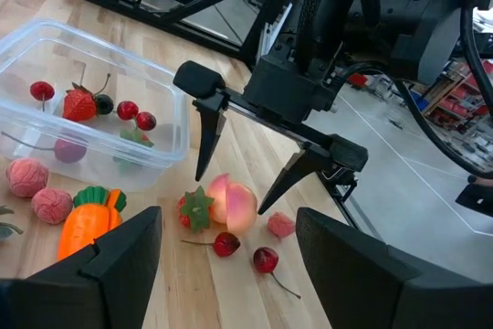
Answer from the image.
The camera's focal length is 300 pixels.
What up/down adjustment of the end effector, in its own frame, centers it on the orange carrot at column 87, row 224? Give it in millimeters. 45 millimeters down
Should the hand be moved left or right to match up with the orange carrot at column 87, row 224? left
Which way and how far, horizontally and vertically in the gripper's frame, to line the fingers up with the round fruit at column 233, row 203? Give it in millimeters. 18 millimeters right, 73 millimeters down
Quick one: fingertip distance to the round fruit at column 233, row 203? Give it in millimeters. approximately 173 millimeters
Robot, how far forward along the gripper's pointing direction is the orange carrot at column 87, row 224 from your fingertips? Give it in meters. approximately 0.071 meters
